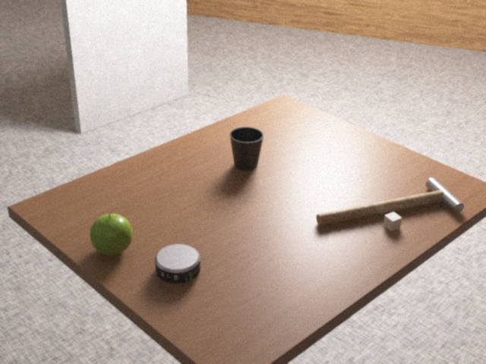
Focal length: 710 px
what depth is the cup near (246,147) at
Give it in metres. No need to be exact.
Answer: 1.6
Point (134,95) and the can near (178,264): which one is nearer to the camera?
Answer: can near (178,264)
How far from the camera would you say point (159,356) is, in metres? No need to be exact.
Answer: 2.1
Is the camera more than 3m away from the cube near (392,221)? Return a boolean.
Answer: false
